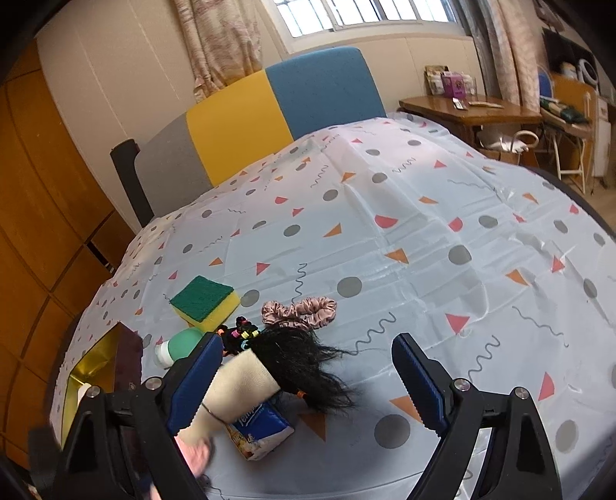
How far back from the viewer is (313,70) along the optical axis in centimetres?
64.6

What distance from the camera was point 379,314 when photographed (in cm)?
24.0

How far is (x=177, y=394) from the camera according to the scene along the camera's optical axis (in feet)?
0.215

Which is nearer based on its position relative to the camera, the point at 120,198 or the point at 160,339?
the point at 160,339

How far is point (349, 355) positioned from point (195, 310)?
0.668 feet

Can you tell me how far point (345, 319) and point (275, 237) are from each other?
212mm

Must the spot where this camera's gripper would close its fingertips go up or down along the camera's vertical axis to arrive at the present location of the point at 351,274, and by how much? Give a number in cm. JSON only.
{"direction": "up", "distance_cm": 3.0}

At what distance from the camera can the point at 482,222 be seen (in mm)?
262

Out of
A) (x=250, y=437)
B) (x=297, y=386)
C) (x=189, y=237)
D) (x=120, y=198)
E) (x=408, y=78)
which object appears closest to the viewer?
(x=250, y=437)

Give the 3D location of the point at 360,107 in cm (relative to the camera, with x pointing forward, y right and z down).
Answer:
(71.6, 20.1, -59.8)

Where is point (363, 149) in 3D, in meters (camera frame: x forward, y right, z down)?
(0.450, 0.122, -0.255)

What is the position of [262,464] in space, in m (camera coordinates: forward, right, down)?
(0.162, -0.041, 0.182)

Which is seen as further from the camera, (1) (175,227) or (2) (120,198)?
(2) (120,198)

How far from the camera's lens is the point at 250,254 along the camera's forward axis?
39.8cm

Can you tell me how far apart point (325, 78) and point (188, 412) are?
96.3cm

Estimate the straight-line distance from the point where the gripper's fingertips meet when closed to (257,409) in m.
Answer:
0.114

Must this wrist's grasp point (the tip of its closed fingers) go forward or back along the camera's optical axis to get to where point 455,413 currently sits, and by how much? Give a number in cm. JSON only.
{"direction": "back", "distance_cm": 7.4}

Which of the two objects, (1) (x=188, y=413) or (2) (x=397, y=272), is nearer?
(1) (x=188, y=413)

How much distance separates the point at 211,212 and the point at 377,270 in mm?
494

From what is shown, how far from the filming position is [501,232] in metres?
0.238

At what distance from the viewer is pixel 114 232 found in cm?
114.4

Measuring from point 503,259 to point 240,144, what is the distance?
89.7 cm

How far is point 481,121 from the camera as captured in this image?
0.507m

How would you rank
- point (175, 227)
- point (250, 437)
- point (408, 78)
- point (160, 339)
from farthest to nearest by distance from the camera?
1. point (408, 78)
2. point (175, 227)
3. point (160, 339)
4. point (250, 437)

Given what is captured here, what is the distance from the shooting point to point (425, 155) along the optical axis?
0.391m

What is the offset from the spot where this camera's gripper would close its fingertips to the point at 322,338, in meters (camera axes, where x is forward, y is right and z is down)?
(0.116, 0.016, 0.038)

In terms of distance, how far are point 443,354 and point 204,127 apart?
3.337 ft
